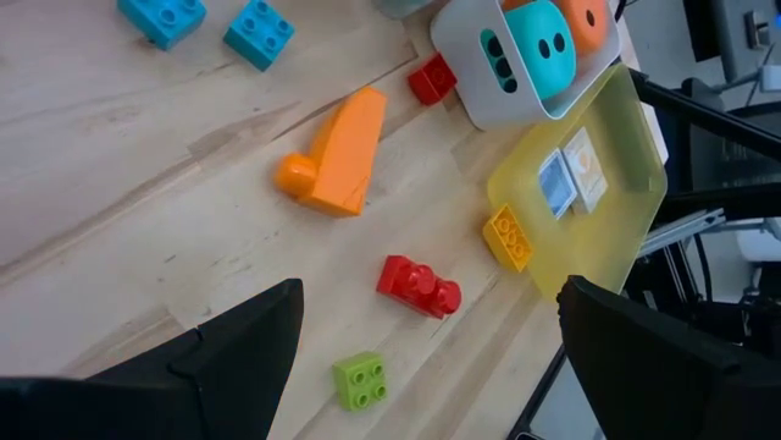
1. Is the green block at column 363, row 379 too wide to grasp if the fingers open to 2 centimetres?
Yes
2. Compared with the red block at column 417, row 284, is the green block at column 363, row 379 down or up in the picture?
Down
